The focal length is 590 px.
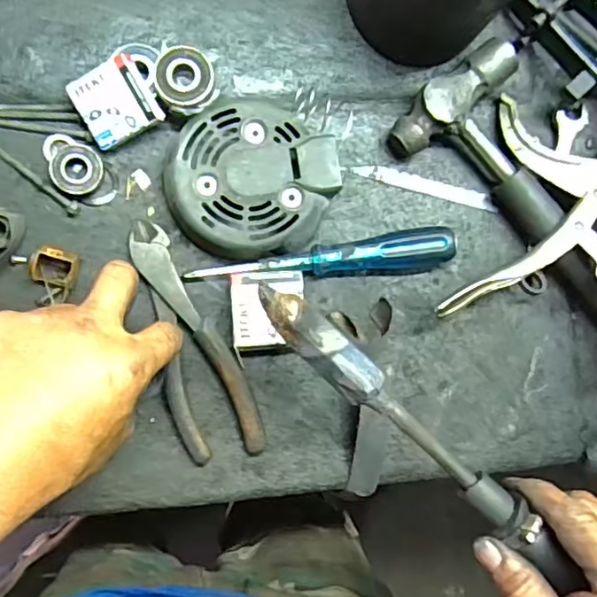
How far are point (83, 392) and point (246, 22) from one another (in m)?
0.30

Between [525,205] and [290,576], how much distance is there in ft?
1.19

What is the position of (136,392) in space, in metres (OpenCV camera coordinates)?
(-0.083, 0.049, 0.303)

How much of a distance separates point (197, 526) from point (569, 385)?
0.62m

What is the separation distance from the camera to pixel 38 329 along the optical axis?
0.954ft

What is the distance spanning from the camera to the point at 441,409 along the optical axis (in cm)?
44.0

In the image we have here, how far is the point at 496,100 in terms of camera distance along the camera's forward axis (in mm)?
466

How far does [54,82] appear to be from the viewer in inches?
16.23

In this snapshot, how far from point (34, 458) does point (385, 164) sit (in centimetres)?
31.7

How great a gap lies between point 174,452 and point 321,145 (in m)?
0.24

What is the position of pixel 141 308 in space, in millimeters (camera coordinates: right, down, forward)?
(-111, 7, 416)

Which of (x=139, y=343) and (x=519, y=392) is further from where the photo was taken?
(x=519, y=392)

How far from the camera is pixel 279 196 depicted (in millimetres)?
409

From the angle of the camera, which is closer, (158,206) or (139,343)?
(139,343)

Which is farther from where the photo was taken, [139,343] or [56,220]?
[56,220]

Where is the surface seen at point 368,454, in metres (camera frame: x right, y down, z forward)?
(0.050, 0.112, 0.420)

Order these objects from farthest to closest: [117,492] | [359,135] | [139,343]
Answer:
[359,135], [117,492], [139,343]

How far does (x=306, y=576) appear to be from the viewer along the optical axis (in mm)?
506

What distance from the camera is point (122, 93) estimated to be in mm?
391

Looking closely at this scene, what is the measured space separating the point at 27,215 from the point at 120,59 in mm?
125

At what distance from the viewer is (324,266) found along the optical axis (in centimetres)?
42.1

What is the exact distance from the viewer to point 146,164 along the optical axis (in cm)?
42.0

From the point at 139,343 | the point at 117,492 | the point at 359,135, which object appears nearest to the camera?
the point at 139,343
